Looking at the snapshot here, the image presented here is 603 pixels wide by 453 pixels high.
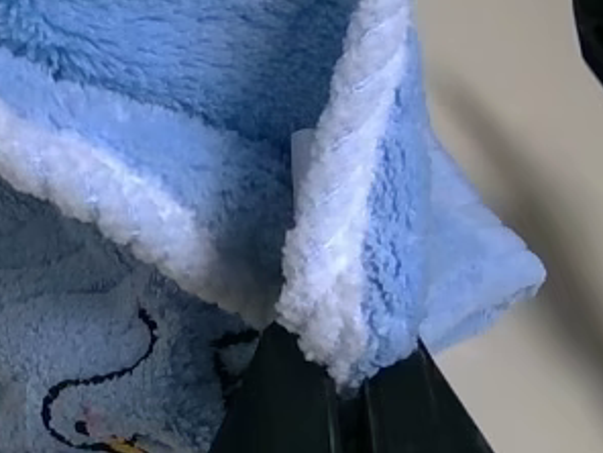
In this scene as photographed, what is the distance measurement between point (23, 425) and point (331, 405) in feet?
0.21

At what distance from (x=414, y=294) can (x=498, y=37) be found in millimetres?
388

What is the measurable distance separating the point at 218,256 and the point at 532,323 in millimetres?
229

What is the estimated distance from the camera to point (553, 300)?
0.33 m

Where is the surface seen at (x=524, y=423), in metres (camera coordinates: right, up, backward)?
(0.074, -0.066, -0.272)

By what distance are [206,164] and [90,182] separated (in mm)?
21

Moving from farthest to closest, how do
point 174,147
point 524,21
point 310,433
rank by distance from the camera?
1. point 524,21
2. point 174,147
3. point 310,433

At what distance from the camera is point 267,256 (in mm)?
109

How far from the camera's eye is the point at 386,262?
0.09 meters

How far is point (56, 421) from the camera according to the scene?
0.413 feet

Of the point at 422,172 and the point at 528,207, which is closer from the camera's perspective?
the point at 422,172

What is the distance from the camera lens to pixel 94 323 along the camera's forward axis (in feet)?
0.41

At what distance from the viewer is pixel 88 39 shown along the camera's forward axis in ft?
0.37

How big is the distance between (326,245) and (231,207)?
0.076 ft

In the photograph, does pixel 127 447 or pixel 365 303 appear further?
pixel 127 447

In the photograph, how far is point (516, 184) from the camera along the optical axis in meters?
0.37

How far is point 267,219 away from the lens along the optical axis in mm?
112

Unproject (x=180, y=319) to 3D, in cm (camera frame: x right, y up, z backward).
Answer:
(-1.8, -1.4, -12.0)

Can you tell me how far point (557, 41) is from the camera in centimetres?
51.1

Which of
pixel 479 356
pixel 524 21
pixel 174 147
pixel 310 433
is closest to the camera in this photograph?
pixel 310 433

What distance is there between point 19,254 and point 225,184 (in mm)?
40

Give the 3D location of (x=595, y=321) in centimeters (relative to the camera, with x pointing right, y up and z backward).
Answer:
(12.1, -4.0, -33.8)
